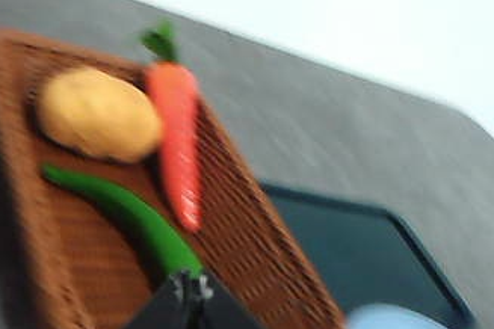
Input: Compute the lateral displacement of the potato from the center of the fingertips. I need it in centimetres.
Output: 6.4 to the left
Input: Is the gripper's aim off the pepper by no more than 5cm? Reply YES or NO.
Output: NO
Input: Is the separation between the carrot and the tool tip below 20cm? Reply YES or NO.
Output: NO
